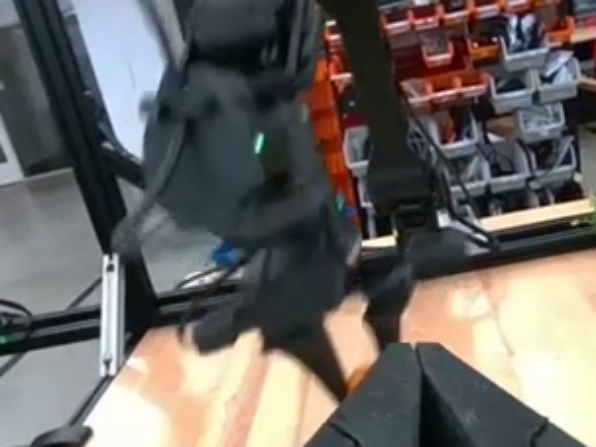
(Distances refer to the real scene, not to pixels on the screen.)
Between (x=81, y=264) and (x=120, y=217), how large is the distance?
2894mm

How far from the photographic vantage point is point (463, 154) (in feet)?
7.693

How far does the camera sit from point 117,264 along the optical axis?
788 millimetres

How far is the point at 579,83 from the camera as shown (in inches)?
87.90

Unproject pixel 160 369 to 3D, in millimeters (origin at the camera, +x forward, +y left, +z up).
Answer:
(707, 150, -161)

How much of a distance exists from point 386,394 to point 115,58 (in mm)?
5403

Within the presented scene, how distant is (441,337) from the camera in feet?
2.023

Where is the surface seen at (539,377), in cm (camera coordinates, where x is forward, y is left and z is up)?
(51.2, -20.3, -12.8)

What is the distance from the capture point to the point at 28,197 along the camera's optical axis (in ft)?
17.547

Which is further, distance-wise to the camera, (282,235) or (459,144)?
(459,144)

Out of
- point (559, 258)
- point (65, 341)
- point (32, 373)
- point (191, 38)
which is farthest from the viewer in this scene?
point (32, 373)

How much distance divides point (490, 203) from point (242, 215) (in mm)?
2183

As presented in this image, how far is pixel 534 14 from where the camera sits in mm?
2190

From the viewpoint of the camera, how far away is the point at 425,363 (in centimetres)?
9.3

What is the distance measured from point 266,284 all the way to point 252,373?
33.2 centimetres

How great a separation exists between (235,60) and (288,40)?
3.2cm

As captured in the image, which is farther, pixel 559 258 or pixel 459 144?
pixel 459 144

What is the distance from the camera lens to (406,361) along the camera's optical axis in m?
0.095

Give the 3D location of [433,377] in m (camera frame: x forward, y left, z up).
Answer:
(0.087, -0.019, -0.022)

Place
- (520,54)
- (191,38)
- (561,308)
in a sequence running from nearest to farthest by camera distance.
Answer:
(191,38), (561,308), (520,54)

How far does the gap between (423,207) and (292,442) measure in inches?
13.38

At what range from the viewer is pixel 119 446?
57.6 cm
